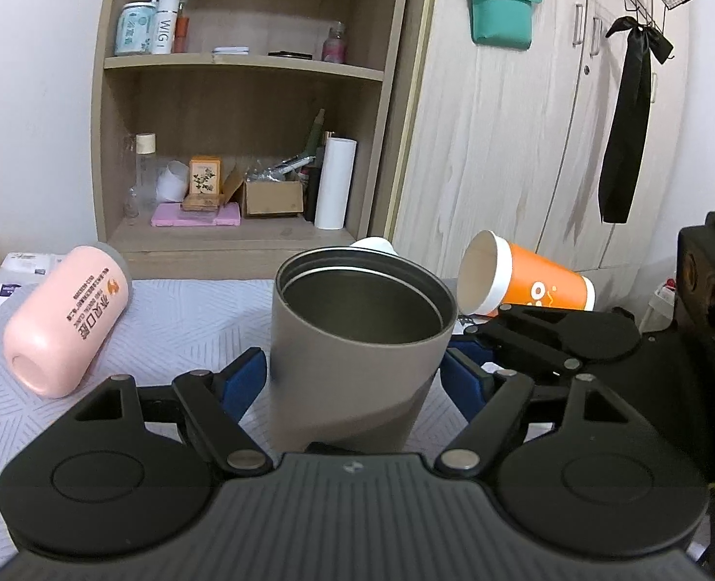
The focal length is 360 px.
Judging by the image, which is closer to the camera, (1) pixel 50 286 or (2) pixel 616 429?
(2) pixel 616 429

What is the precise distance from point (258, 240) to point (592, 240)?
0.85 metres

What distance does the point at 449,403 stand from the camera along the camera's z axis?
236 mm

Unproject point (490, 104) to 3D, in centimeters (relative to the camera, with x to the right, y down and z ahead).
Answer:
(23.4, -32.0, 54.3)

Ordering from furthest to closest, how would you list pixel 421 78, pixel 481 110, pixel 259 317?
pixel 481 110, pixel 421 78, pixel 259 317

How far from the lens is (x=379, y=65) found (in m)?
0.54

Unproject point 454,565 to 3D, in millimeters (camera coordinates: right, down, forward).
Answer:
(13, 38, 38)

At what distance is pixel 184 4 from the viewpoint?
51.1cm

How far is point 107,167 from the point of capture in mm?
476

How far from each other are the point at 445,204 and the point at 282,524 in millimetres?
627

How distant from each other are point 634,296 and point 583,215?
656mm

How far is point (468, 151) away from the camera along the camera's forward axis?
1.899ft

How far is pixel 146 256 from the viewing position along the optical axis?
20.70 inches

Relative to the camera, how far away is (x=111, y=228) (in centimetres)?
53.6

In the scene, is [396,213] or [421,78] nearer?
[421,78]

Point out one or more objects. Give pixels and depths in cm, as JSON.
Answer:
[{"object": "taupe steel-lined cup", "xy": [356, 353], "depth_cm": 11.1}, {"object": "grey patterned cloth", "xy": [190, 319], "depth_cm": 26.3}, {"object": "pink cup", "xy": [69, 324], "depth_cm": 16.0}, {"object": "orange paper cup", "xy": [522, 285], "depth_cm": 30.1}]

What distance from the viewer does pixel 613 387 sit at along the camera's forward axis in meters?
0.12

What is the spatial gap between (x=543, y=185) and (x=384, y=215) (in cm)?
36.0
